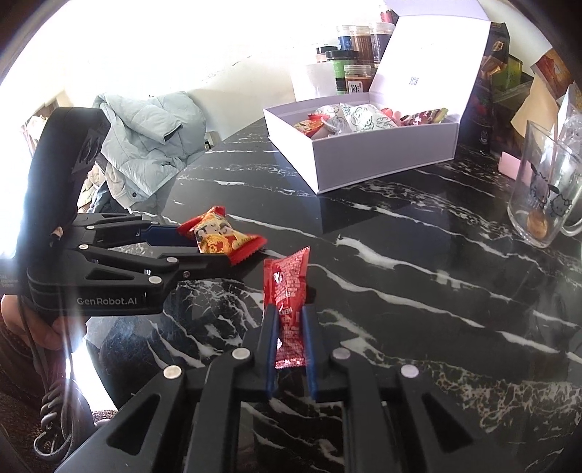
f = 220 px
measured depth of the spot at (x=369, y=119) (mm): 227
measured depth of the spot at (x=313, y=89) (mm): 338
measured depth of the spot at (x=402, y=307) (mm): 130
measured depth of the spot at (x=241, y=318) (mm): 148
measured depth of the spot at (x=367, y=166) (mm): 216
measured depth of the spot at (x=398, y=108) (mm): 297
